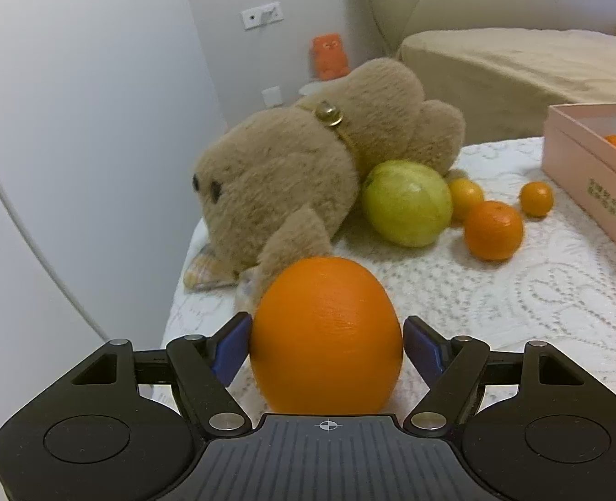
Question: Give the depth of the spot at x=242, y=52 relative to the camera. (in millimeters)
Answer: 1302

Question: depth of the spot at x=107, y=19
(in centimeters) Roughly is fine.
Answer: 52

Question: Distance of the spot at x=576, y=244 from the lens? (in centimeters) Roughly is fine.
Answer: 19

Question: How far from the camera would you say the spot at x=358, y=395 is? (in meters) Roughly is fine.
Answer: 0.11

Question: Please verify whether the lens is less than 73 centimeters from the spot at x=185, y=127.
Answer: No

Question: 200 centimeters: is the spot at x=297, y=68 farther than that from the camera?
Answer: No

